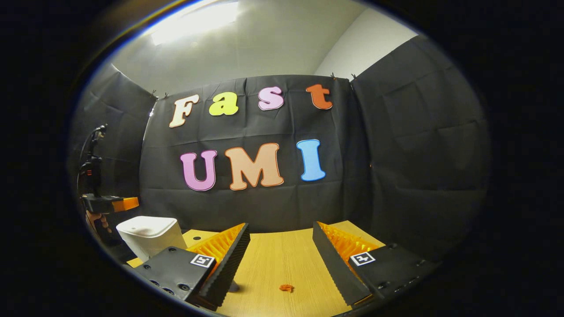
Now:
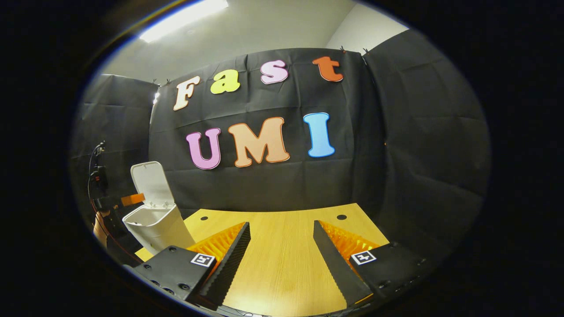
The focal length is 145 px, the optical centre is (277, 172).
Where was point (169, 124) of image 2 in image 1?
[164, 141]
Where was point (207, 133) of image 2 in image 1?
[203, 154]
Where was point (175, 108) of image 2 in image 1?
[171, 125]
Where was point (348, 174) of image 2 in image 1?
[338, 195]
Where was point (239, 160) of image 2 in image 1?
[235, 183]
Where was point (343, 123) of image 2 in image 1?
[332, 148]
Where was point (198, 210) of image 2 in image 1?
[190, 230]
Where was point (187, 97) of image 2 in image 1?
[185, 115]
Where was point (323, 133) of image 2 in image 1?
[315, 158]
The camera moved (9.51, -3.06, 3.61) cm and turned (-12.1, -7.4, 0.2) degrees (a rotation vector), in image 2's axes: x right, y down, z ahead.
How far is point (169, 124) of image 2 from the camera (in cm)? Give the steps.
Match in image 1: (164, 141)
Lens distortion: too large to triangulate
Depth by eye ≈ 101.9 cm
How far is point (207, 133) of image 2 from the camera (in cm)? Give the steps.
Match in image 1: (203, 154)
Lens distortion: too large to triangulate
Depth by eye ≈ 99.8 cm
